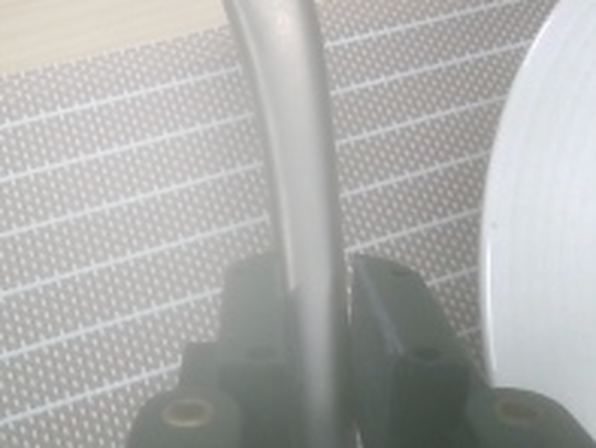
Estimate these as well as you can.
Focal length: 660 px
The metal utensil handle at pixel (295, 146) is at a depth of ten centimetres.
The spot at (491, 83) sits seventeen centimetres from the camera.
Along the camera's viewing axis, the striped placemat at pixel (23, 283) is thirteen centimetres out.
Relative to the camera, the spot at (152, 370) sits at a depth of thirteen centimetres.
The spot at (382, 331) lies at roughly eight centimetres from the camera.
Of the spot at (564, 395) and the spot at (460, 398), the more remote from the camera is the spot at (564, 395).
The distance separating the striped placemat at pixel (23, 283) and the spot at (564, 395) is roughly ten centimetres.
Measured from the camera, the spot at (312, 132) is ten centimetres away.
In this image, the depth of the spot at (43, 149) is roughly fourteen centimetres.
